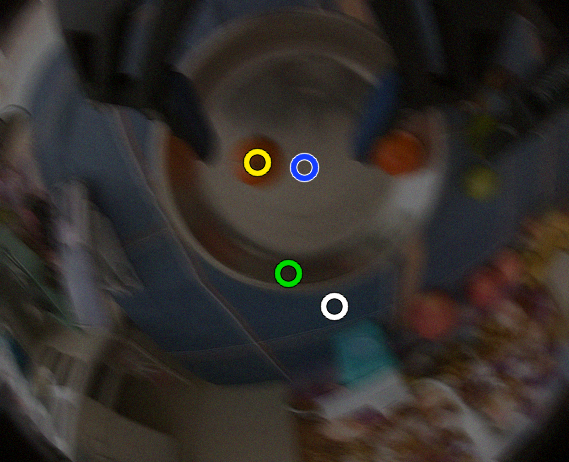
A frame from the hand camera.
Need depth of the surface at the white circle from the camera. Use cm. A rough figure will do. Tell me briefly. It's roughly 25cm from the lens.
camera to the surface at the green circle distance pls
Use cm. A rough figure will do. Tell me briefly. The camera is 20cm from the surface at the green circle.
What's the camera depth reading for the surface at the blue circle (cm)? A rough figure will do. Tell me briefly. I'd estimate 18cm.
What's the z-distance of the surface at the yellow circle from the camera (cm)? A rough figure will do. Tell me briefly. It's about 14cm away.
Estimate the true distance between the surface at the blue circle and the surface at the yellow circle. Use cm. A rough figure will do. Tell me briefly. About 5cm apart.
